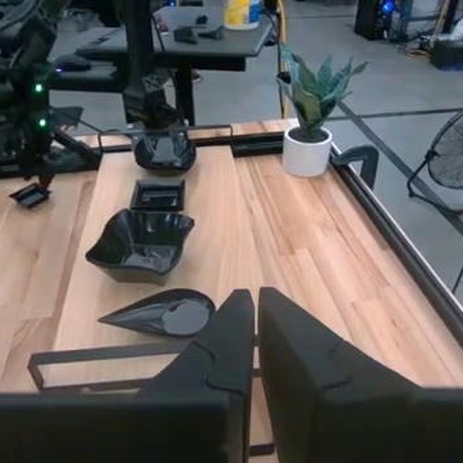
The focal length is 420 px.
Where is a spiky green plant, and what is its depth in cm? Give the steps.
Location: (315, 91)
Opposite edges: (306, 140), (322, 64)
Span in the image = sqrt((322 - 306)**2 + (140 - 64)**2) = 78 px
True span ~ 14.6 cm
Distance = focal length * true span / span in the image = 420 * 14.6 / 78 = 78.6 cm
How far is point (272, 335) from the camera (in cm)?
8.5
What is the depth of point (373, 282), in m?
0.614
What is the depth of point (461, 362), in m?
0.504
